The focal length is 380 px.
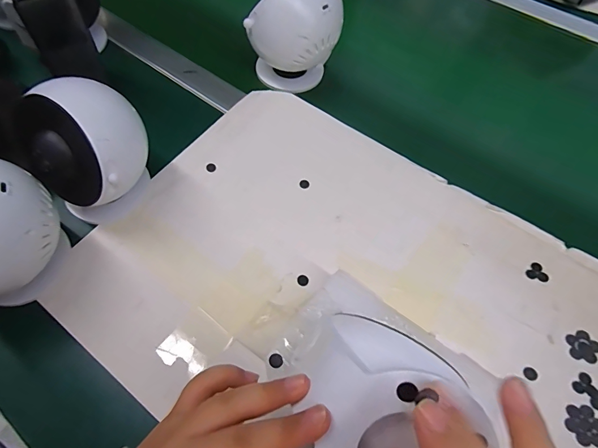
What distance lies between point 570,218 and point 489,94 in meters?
0.382

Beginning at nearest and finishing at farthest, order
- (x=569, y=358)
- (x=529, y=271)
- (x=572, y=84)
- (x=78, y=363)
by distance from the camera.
(x=78, y=363) → (x=569, y=358) → (x=529, y=271) → (x=572, y=84)

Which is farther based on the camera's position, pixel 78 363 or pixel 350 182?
pixel 350 182

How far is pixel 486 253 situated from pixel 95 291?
14.43 inches

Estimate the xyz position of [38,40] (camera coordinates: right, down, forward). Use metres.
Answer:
(-0.263, -0.186, 0.356)

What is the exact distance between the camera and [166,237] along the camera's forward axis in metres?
0.362

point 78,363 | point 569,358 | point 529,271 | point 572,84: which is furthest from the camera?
point 572,84

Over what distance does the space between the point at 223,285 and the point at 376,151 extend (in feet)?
0.695

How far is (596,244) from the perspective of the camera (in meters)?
0.973

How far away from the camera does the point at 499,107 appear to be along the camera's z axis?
1.084 m

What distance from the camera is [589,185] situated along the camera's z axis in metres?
0.996

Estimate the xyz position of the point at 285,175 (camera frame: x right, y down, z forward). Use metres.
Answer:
(-0.016, -0.053, 0.405)

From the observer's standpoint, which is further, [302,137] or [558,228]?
[558,228]

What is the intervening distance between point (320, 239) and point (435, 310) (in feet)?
0.393

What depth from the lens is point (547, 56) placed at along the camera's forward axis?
0.986 meters

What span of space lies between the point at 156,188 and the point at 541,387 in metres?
0.388

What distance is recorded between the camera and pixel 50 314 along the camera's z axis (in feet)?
1.009

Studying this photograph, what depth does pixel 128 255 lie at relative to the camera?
1.137 ft

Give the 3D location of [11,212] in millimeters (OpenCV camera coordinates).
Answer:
(-202, -8, 246)

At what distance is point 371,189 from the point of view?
1.299 ft

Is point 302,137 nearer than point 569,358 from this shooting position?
No

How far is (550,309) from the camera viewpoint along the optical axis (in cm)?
36.1

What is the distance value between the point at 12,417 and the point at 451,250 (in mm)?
397
